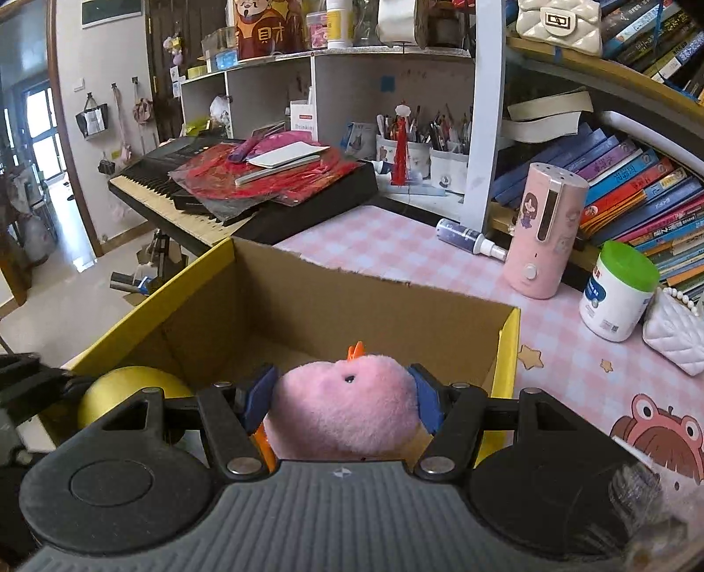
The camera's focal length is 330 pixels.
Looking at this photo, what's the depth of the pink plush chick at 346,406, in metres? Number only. 0.110
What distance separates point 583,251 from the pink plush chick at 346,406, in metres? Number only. 0.505
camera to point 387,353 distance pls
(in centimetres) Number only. 27.1
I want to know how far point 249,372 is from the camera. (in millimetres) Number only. 311
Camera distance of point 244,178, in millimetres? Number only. 571
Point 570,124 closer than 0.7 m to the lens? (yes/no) yes
